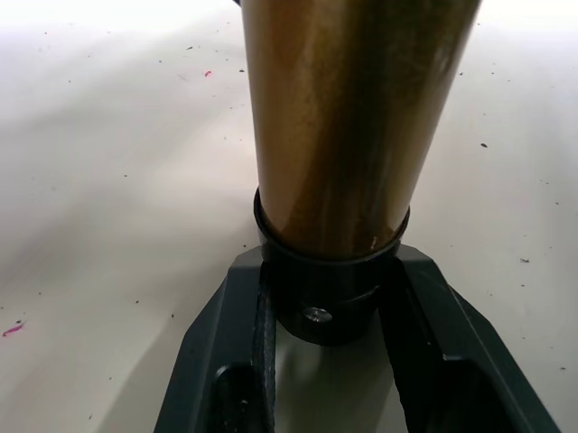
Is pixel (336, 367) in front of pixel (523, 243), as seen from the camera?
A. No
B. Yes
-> B.
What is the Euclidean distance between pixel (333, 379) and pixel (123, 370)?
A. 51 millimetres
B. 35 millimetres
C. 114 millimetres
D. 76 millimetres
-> A.
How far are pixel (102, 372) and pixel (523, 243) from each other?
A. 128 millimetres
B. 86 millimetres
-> A.
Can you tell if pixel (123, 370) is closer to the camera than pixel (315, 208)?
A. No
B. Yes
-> A.
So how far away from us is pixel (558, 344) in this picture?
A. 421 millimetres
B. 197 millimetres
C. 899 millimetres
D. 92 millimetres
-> D.
